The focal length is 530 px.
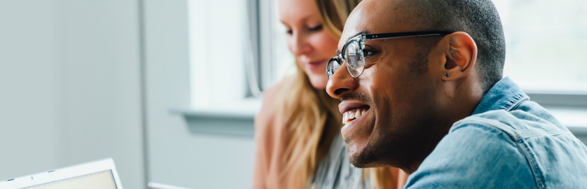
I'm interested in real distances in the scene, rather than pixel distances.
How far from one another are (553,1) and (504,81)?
1.09 metres

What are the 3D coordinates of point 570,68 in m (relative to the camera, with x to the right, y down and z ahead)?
(0.88, -0.08, 1.69)

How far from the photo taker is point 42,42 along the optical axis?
2.04 metres

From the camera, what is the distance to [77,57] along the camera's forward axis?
212 cm

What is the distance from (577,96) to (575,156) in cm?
113

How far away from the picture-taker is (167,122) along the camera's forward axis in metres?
2.05

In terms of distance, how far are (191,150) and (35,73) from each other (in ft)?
2.14

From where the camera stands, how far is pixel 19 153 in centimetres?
199

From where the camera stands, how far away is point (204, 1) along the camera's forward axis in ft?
6.52

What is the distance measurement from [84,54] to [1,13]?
328 mm

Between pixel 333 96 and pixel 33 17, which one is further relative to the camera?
pixel 33 17

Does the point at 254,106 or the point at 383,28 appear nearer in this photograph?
the point at 383,28

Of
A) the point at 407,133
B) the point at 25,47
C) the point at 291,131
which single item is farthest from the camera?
the point at 25,47

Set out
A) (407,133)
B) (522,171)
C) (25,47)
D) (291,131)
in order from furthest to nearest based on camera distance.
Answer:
(25,47) → (291,131) → (407,133) → (522,171)

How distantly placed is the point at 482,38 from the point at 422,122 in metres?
0.15

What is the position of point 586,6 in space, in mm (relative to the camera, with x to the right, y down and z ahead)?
(895, -270, 1634)

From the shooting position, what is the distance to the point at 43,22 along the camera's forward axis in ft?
6.69

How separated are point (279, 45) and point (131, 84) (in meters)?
0.60

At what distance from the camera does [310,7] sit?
1365 millimetres

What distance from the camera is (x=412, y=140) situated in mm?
759

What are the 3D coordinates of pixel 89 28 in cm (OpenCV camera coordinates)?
(-80, -26, 209)

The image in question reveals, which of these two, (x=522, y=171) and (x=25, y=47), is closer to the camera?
(x=522, y=171)

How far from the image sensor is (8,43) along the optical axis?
1913 millimetres
